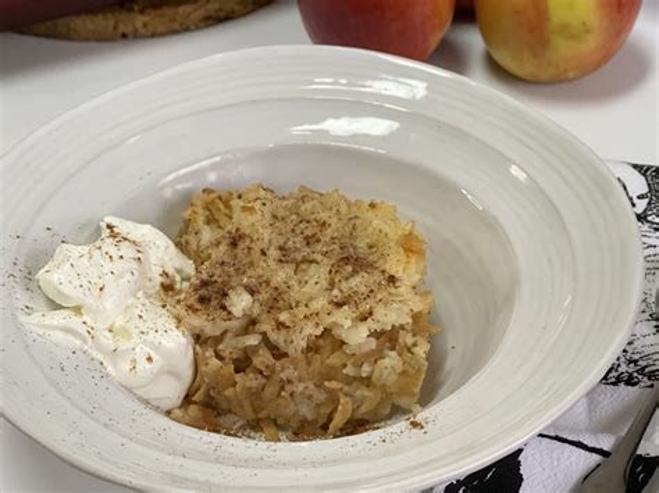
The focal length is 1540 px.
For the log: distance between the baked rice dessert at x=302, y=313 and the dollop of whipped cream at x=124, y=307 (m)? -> 0.066 m.
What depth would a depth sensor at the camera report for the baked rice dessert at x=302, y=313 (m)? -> 0.567 m.
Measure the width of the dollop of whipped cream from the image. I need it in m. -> 0.056 m.
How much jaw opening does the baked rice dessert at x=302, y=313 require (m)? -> 0.106 m.
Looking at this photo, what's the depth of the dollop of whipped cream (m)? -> 0.571 m.
